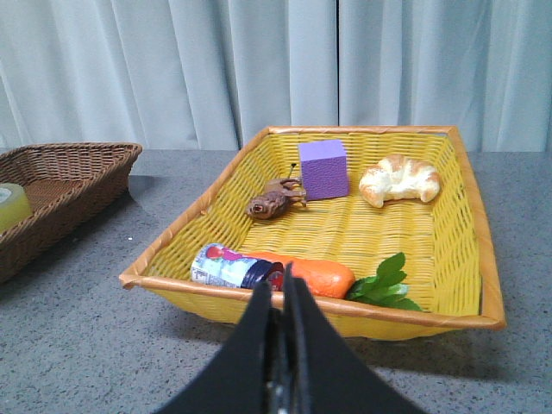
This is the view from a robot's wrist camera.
Question: How much jaw opening does the purple block require (inches)?
Answer: roughly 2.3 inches

Question: Please report the distance between the lens and the yellow basket located at [442, 235]. Give it in inches.
Answer: roughly 17.5 inches

Question: dist the purple block located at [323, 159] to the yellow basket located at [442, 235] (inches)?
Answer: roughly 6.8 inches

